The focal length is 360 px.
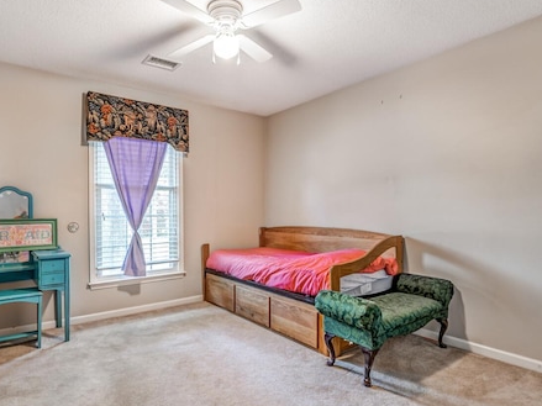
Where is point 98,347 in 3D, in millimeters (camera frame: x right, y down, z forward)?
(-1477, 1232, 2886)

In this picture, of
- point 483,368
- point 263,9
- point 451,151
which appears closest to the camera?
point 263,9

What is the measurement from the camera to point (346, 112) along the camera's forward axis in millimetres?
4105

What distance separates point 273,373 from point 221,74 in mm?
2786

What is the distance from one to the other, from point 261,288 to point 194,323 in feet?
2.57

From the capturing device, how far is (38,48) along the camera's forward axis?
9.57 ft

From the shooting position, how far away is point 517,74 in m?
2.88

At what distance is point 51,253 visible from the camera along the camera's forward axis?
302 cm

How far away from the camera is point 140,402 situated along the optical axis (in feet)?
6.82

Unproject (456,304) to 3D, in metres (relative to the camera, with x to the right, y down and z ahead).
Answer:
(1.57, 0.87, 3.13)

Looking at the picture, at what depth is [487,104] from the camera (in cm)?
302

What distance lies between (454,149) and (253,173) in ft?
8.49

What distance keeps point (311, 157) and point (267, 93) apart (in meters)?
0.95

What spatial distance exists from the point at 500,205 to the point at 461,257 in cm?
52

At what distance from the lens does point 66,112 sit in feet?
11.5

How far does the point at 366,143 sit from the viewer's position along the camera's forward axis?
3.90m

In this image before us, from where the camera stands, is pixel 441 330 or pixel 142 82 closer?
pixel 441 330

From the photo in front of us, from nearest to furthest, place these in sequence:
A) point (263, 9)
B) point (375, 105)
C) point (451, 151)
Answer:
1. point (263, 9)
2. point (451, 151)
3. point (375, 105)

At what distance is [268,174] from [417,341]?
2.83 meters

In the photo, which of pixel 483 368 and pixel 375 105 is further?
pixel 375 105

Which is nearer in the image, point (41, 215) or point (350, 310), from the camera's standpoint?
point (350, 310)

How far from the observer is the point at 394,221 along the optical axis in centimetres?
361

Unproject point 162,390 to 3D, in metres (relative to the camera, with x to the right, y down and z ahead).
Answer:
(-0.71, 1.23, 2.23)
